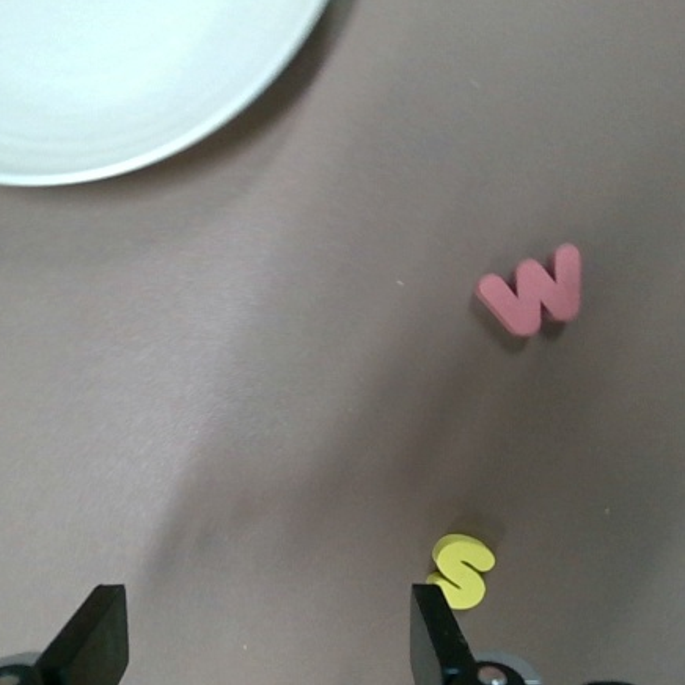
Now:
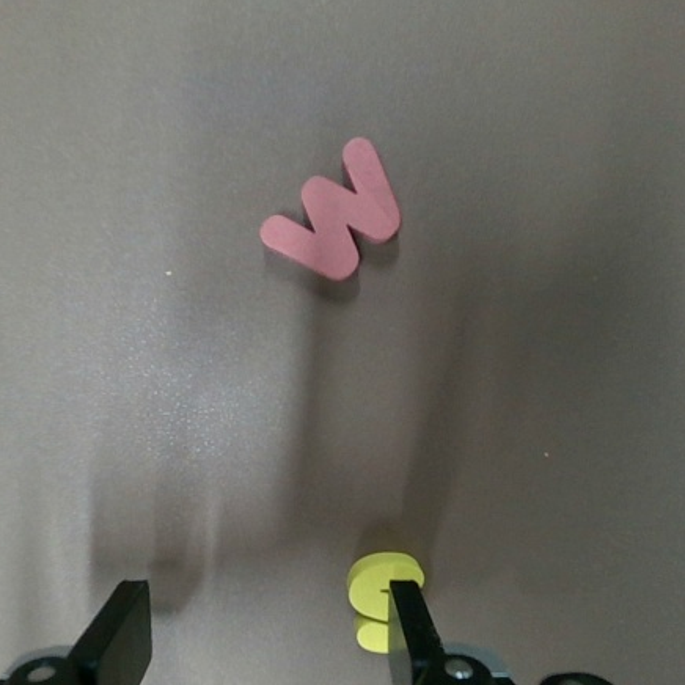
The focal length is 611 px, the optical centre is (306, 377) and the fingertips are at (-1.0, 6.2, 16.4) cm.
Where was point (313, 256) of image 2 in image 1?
[509, 313]
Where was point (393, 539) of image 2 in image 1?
[476, 528]
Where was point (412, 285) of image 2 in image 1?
[563, 358]
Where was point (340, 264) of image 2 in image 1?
[525, 325]
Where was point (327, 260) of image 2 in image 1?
[518, 319]
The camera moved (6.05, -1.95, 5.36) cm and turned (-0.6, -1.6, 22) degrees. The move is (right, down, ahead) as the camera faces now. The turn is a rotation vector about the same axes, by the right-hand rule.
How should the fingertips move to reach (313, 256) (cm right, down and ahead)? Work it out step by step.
Match in image 1: (509, 313)
Lens distortion: small
Corrected for the turn = (509, 313) rotated by (0.6, 1.6, -22) degrees = (488, 231)
Parallax in x = 488 - 313 = 175 px
Pixels from centre = 488 - 306 = 182 px
Depth = (focal length * move right - pixels from centre * move ahead) / parallax = (611 * 6.05 - 182 * 5.36) / 175 = (3696.55 - 975.52) / 175 = 2721.03 / 175 = 15.5 cm
Right of the camera = (x - centre x) * depth / focal length = (313 - 306) * 15.5 / 611 = 0.2 cm
Down from the camera = (y - centre y) * depth / focal length = (256 - 377) * 15.5 / 611 = -3.1 cm
From the fingertips = (right, down, depth) - fingertips = (0.2, -3.1, 15.5) - (-1.0, 6.2, 16.4) = (1.2, -9.3, -0.9) cm
Between the fingers? no
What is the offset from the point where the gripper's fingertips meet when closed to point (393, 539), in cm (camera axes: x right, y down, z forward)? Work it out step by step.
Match in image 1: (476, 528)
Lens distortion: small
Corrected for the turn = (476, 528) rotated by (0.6, 1.6, -22) degrees = (537, 444)
Parallax in x = 537 - 393 = 144 px
Pixels from centre = 537 - 306 = 231 px
Depth = (focal length * move right - pixels from centre * move ahead) / parallax = (611 * 6.05 - 231 * 5.36) / 144 = (3696.55 - 1238.16) / 144 = 2458.39 / 144 = 17.1 cm
Right of the camera = (x - centre x) * depth / focal length = (393 - 306) * 17.1 / 611 = 2.4 cm
Down from the camera = (y - centre y) * depth / focal length = (539 - 377) * 17.1 / 611 = 4.5 cm
From the fingertips = (right, down, depth) - fingertips = (2.4, 4.5, 17.1) - (-1.0, 6.2, 16.4) = (3.4, -1.7, 0.7) cm
Between the fingers? maybe
